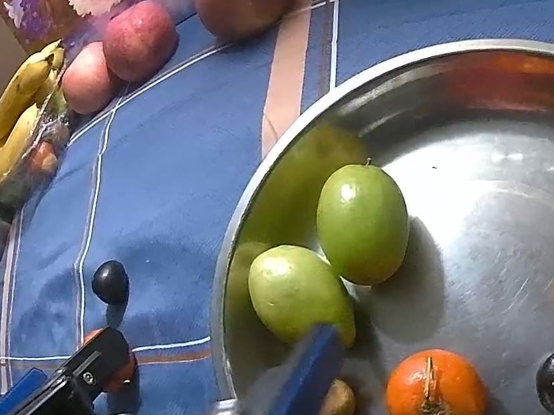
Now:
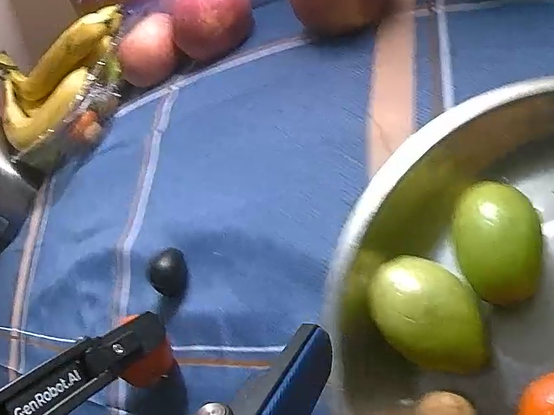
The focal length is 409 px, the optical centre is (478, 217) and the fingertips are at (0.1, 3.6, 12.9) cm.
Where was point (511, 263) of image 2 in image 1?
[367, 242]
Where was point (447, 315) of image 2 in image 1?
[308, 298]
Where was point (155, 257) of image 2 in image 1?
[97, 269]
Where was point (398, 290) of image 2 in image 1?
[264, 278]
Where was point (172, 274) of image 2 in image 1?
[112, 284]
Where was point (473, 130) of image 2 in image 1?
[342, 114]
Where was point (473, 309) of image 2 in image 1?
[336, 291]
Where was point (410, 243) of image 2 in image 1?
[292, 232]
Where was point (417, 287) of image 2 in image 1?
[281, 274]
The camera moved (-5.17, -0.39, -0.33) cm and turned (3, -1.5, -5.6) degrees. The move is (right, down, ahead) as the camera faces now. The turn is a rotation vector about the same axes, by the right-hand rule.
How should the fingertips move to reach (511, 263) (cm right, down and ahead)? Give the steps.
Match in image 1: (367, 242)
Lens distortion: small
With the camera's turn undone = (367, 242) rotated by (-3, 1.5, 5.6) degrees = (375, 253)
Shift in x = 375 - 511 = -136 px
Pixels from centre = 375 - 478 = -103 px
Depth = (focal length * move right - pixels from centre * move ahead) / shift = (409 * (-5.17) - (-103) * (-0.33)) / (-136) = (-2114.53 - 33.99) / (-136) = -2148.52 / (-136) = 15.8 cm
Right of the camera = (x - centre x) * depth / focal length = (511 - 478) * 15.8 / 409 = 1.3 cm
Down from the camera = (y - centre y) * depth / focal length = (263 - 217) * 15.8 / 409 = 1.8 cm
From the fingertips = (right, down, depth) - fingertips = (1.3, 1.8, 15.8) - (0.1, 3.6, 12.9) = (1.2, -1.8, 2.9) cm
If I closed now, would that point be between the fingertips? no
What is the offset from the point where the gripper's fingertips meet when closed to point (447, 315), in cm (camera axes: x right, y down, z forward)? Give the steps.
Match in image 1: (308, 298)
Lens distortion: too large to triangulate
Depth by eye ~ 14.4 cm
Right of the camera = (x - centre x) * depth / focal length = (447 - 478) * 14.4 / 409 = -1.1 cm
Down from the camera = (y - centre y) * depth / focal length = (315 - 217) * 14.4 / 409 = 3.5 cm
From the fingertips = (right, down, depth) - fingertips = (-1.1, 3.5, 14.4) - (0.1, 3.6, 12.9) = (-1.2, -0.1, 1.5) cm
If I closed now, would that point be between the fingertips? maybe
